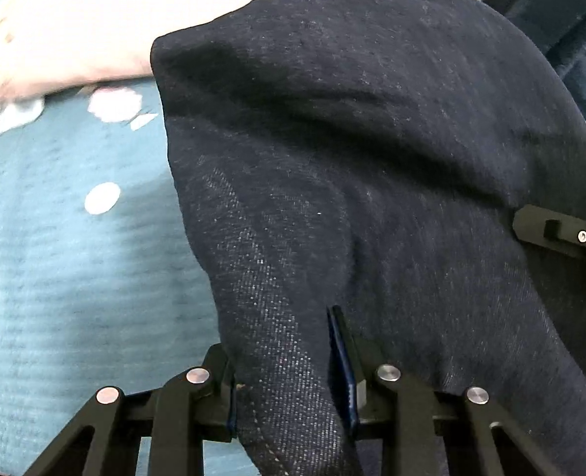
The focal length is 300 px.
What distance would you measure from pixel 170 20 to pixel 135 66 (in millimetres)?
101

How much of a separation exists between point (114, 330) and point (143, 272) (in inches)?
3.00

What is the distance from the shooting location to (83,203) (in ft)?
1.093

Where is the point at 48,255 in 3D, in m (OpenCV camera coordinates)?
(-0.320, 0.021, 0.296)

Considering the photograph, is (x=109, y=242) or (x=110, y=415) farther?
(x=109, y=242)

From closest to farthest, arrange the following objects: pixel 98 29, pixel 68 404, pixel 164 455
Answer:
pixel 164 455 < pixel 68 404 < pixel 98 29

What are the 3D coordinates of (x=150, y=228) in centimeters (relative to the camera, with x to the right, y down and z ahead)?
(-17.3, -1.2, 33.8)

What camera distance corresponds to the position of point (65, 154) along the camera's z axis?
0.355 meters

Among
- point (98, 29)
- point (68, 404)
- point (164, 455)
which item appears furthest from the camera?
point (98, 29)

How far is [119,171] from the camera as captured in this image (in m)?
0.361

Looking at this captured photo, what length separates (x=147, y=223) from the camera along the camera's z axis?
13.39 inches

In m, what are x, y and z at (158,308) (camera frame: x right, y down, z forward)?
(-0.149, 0.077, 0.303)

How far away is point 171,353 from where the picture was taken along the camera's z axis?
0.941 ft

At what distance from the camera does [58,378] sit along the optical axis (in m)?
0.244

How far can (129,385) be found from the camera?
0.262 meters

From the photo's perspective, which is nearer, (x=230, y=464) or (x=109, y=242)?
(x=230, y=464)

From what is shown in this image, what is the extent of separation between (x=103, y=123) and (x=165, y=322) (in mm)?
333

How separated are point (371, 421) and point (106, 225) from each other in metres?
0.374

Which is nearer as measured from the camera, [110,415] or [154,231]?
[110,415]

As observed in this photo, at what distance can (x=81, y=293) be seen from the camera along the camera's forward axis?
29.0cm

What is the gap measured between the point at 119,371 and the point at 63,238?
18.8 centimetres

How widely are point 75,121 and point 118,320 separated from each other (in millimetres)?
345

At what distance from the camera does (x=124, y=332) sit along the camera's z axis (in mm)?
284
